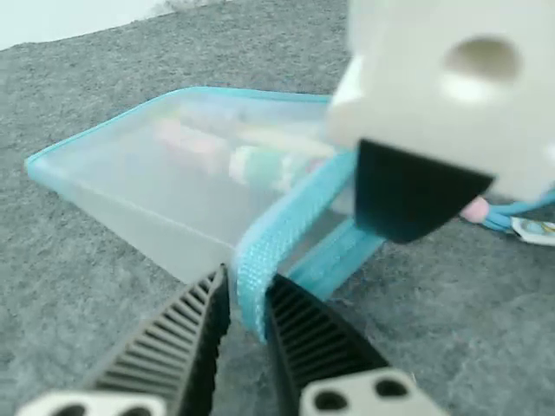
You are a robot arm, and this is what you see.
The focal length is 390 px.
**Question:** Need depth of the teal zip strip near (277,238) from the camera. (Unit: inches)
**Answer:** Roughly 3.7 inches from the viewpoint.

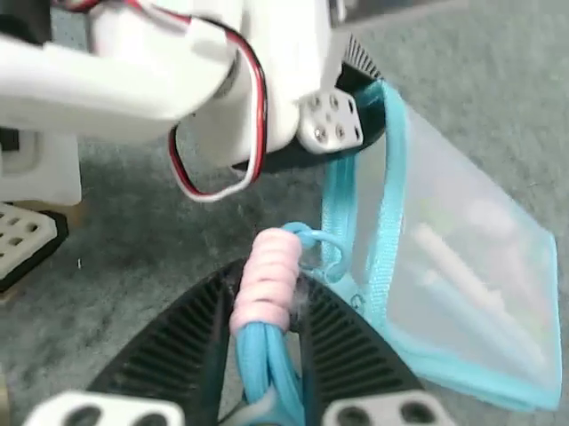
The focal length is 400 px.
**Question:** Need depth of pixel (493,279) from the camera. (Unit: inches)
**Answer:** Roughly 10.6 inches from the viewpoint.

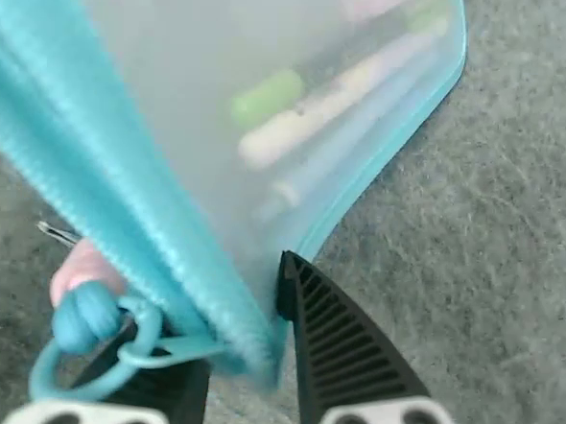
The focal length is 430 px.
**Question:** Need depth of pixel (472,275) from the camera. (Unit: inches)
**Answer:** Roughly 8.5 inches from the viewpoint.

